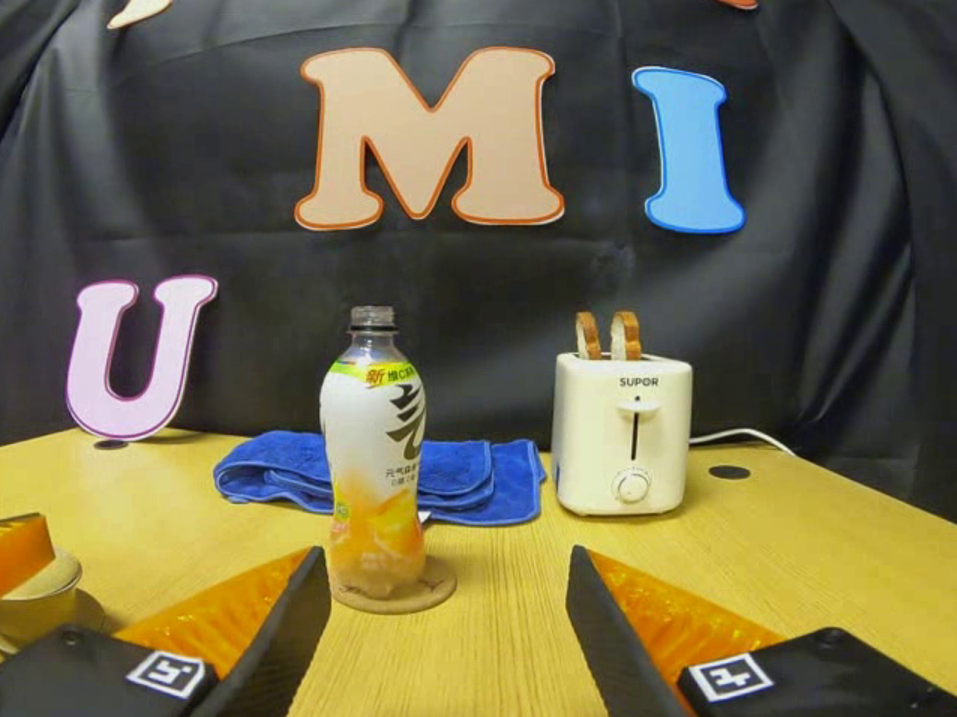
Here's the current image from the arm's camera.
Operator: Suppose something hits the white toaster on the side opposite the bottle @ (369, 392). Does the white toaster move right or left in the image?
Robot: left
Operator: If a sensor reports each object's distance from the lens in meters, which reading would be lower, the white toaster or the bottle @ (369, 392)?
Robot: the bottle
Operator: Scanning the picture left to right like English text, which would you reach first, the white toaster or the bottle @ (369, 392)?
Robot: the bottle
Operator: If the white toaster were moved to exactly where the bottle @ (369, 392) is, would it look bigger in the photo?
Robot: yes
